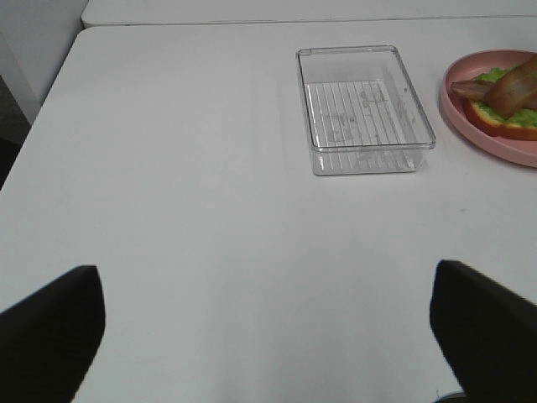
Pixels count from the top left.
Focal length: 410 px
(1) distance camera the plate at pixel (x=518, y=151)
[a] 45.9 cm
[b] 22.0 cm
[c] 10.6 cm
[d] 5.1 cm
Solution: a
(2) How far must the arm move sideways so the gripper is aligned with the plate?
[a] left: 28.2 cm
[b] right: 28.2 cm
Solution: b
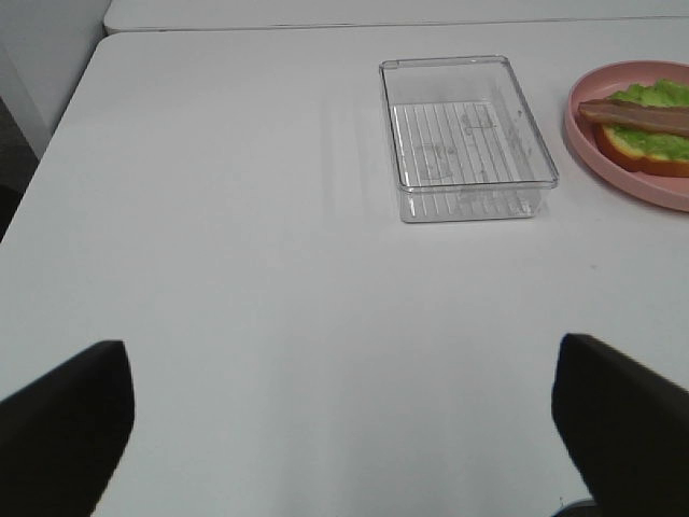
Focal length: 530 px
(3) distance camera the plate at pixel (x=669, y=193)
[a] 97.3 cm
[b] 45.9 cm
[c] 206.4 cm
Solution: b
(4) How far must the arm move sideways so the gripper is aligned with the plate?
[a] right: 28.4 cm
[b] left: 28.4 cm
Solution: a
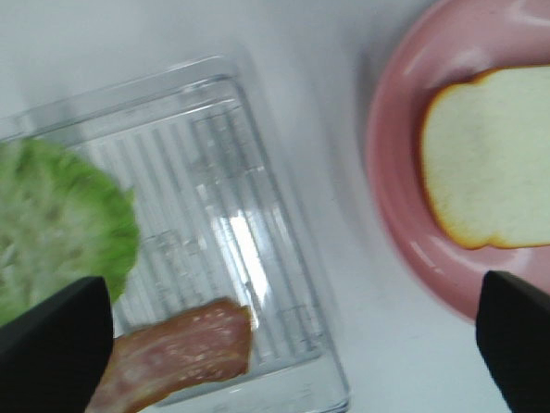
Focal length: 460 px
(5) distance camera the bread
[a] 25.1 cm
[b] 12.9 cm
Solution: a
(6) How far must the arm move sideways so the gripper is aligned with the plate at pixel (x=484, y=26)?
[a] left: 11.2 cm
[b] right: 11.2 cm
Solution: b
